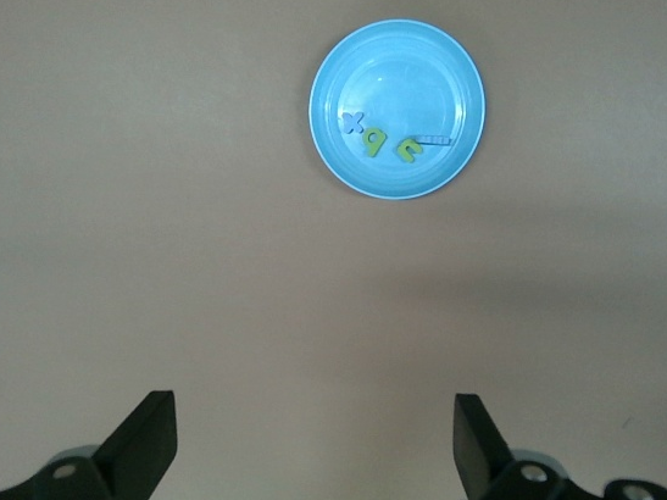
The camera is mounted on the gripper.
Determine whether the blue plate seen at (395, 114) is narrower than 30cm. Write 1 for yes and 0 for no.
1
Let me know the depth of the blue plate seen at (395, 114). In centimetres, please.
55.7cm
